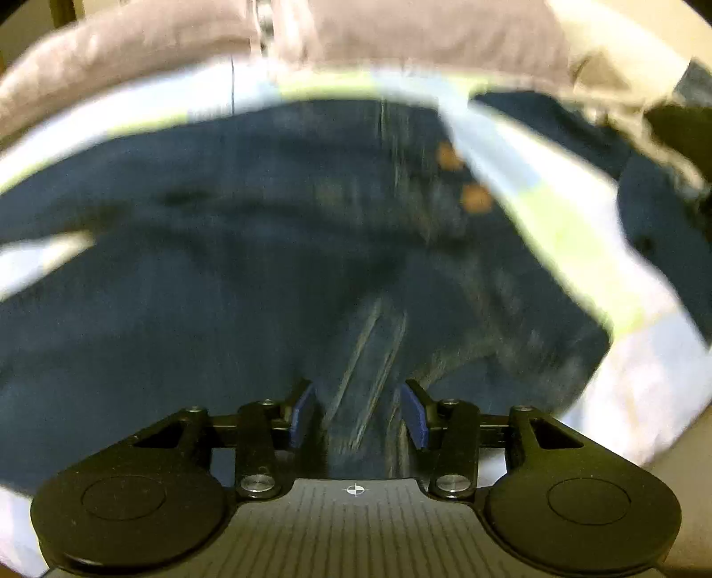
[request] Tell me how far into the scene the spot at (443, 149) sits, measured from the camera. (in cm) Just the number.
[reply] 30.9
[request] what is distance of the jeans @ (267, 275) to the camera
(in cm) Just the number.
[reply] 20.5
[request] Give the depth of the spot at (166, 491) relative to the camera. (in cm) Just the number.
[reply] 4.9
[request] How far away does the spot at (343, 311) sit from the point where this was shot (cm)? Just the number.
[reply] 19.7
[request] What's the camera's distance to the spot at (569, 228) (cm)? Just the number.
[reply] 28.4
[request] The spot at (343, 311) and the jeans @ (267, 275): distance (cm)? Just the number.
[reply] 5.4
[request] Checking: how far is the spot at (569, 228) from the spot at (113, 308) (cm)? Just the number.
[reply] 39.9
